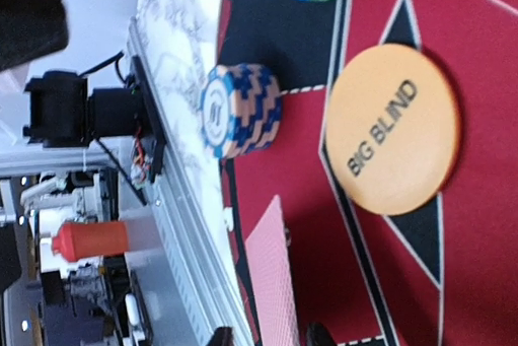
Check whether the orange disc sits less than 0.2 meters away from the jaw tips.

yep

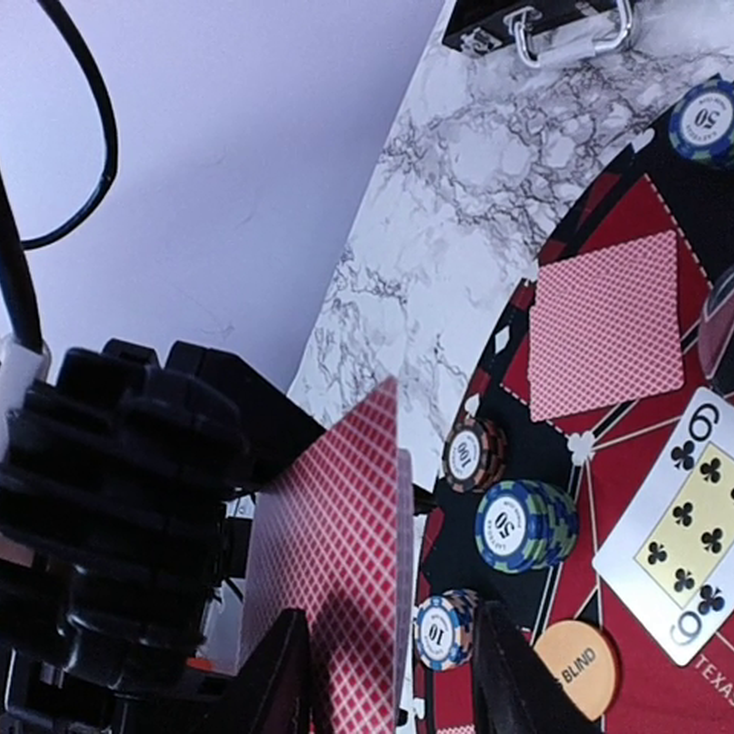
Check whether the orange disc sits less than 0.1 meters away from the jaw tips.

nope

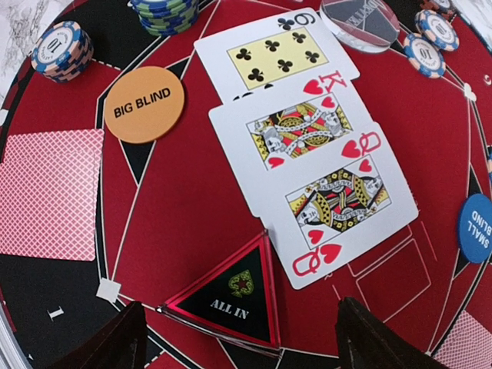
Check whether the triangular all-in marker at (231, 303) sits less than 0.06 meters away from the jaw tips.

yep

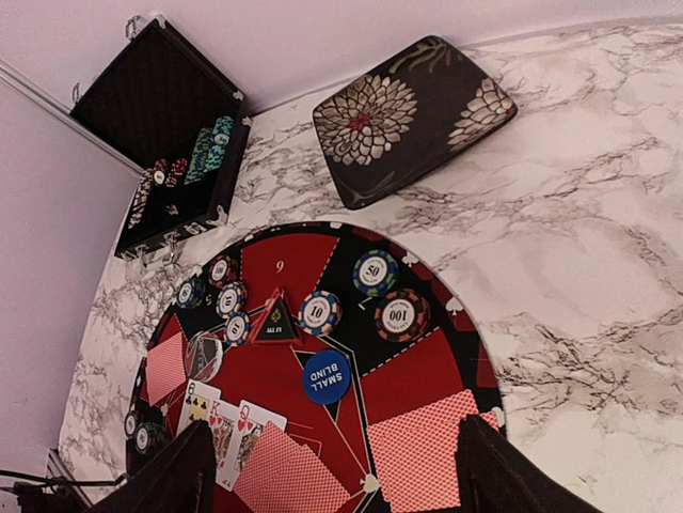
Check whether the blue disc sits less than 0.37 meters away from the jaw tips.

yep

